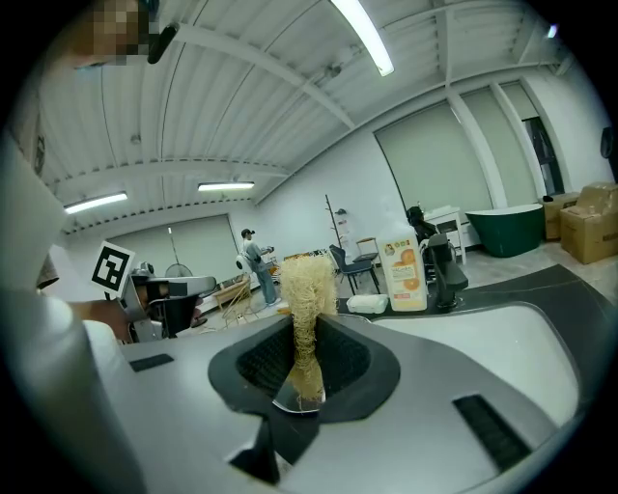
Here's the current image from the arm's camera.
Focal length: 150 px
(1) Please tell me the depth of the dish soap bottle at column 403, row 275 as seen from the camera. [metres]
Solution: 0.3 metres.
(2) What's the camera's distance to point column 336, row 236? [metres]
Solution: 3.3 metres.
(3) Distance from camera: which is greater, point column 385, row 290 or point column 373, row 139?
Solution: Point column 373, row 139.
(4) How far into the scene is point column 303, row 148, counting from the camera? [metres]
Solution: 2.9 metres.
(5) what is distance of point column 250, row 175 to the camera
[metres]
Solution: 3.3 metres.
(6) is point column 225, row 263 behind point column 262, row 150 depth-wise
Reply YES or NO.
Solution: YES.
